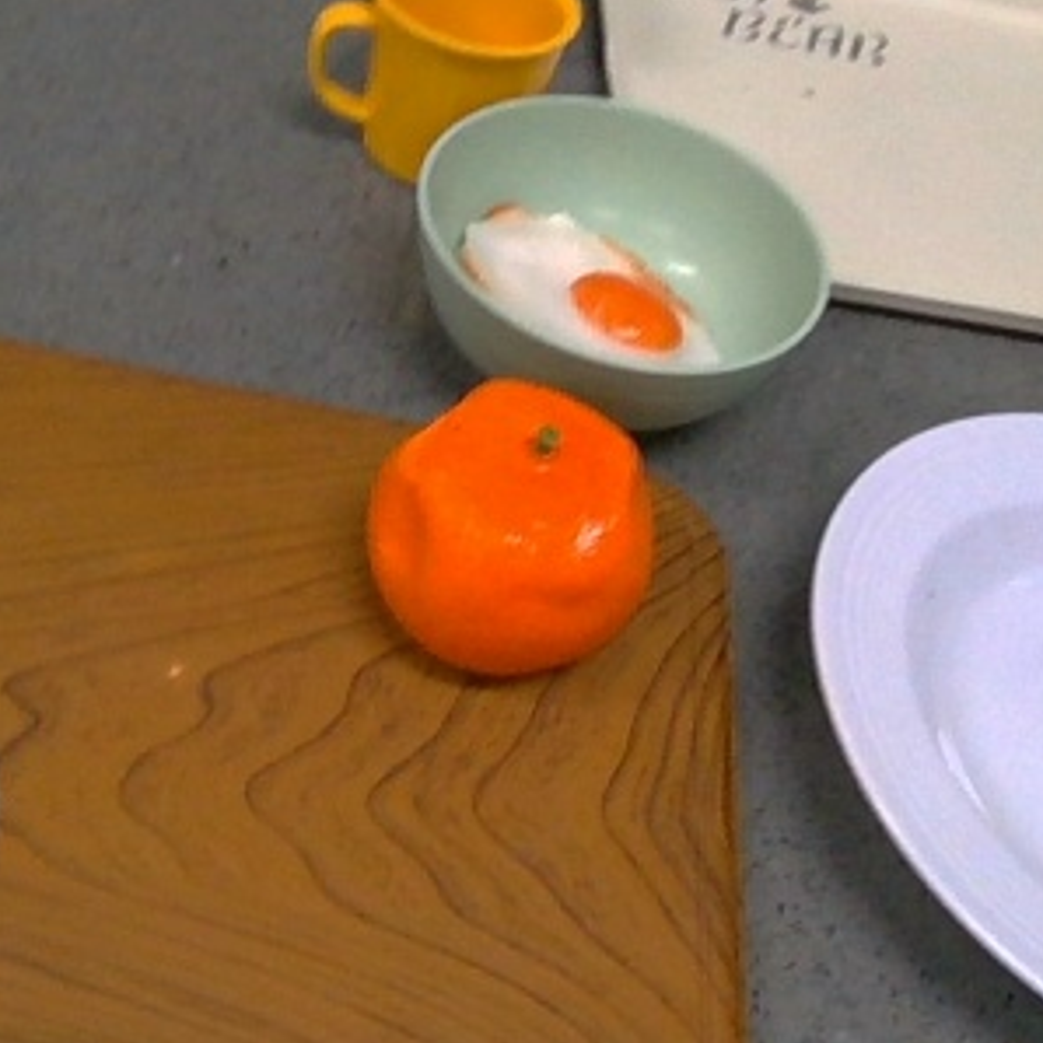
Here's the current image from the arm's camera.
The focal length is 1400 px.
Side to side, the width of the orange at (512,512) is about three inches.
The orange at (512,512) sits thirteen inches from the camera.
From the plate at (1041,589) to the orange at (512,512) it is eight inches.
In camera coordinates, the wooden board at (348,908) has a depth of thirteen inches.
